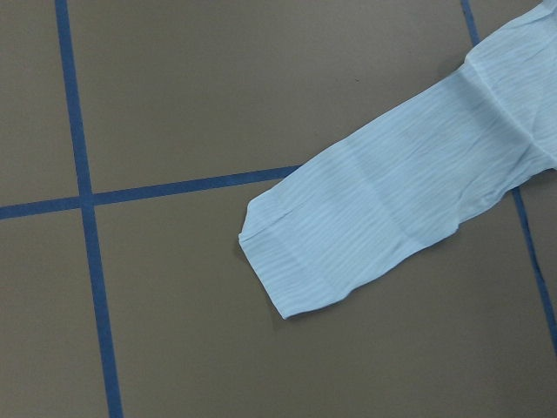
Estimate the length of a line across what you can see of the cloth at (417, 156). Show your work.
True size ≈ 12.5 cm
Edge pixels: (389, 111), (459, 222)
Apparent size = sqrt((459 - 389)^2 + (222 - 111)^2) = 131 px
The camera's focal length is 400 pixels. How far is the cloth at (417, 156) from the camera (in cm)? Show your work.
Distance from the camera = focal length * true size / apparent size = 400 * 12.5 / 131 = 38.2 cm
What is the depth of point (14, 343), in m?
0.307
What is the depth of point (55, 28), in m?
0.348
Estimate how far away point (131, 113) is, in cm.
35.0
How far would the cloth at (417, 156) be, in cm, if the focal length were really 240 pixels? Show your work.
Distance from the camera = focal length * true size / apparent size = 240 * 12.5 / 131 = 22.9 cm
